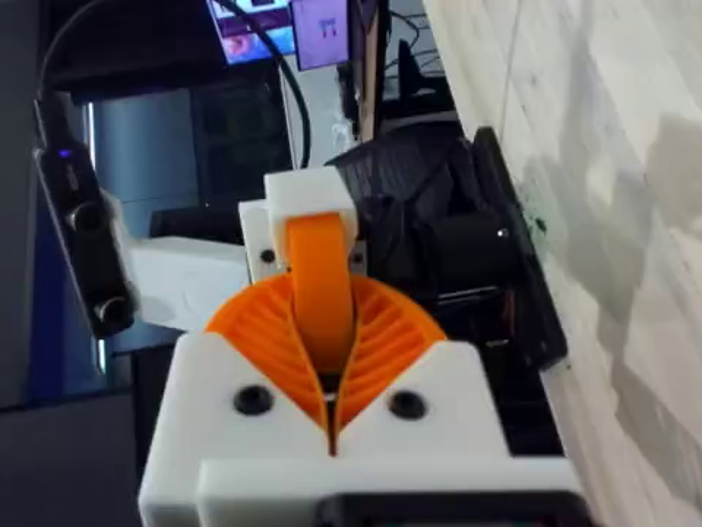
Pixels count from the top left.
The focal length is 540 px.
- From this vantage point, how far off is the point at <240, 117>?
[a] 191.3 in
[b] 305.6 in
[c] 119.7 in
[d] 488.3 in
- [c] 119.7 in
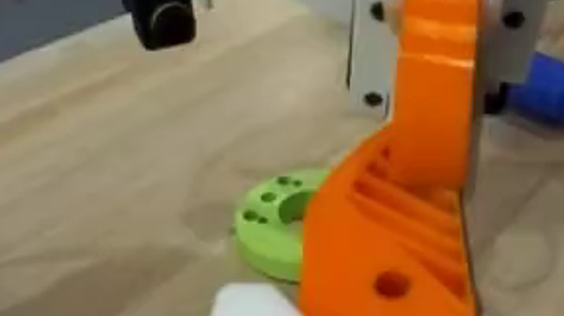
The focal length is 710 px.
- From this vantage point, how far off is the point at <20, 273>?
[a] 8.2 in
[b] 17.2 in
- [b] 17.2 in
